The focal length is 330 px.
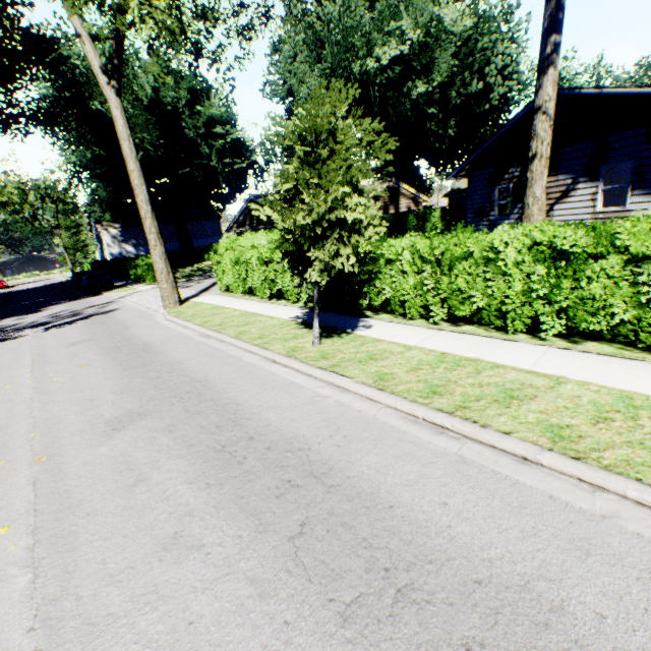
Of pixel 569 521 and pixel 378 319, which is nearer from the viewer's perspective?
pixel 569 521

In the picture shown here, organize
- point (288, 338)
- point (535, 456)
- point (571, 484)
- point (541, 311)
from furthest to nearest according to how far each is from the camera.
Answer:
point (288, 338)
point (541, 311)
point (535, 456)
point (571, 484)

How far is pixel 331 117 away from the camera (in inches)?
219

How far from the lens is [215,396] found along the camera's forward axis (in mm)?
6289

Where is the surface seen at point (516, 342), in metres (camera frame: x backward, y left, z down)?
(-6.57, -3.85, 0.34)

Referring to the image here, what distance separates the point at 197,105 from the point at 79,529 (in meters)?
48.0

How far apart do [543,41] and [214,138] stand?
40.6 m

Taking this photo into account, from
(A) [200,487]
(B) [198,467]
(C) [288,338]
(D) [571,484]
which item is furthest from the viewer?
(C) [288,338]

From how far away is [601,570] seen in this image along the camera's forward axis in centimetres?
255

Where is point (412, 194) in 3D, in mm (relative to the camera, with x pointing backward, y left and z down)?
(-30781, -8224, -12361)

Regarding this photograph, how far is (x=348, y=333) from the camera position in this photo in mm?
8477

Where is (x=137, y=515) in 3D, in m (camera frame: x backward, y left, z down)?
(-3.70, 2.13, 2.15)

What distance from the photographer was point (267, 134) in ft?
20.7

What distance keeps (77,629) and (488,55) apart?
3646 cm

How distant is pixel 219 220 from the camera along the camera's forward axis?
212 ft

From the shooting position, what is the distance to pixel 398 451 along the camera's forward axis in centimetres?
415

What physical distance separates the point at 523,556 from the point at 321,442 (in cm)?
249

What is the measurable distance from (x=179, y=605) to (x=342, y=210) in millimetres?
5460

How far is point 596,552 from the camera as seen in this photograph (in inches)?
106

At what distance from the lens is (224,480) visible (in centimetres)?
404

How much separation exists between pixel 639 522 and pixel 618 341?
4.62 meters

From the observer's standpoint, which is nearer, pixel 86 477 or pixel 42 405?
pixel 86 477

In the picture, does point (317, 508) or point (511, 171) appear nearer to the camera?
point (317, 508)
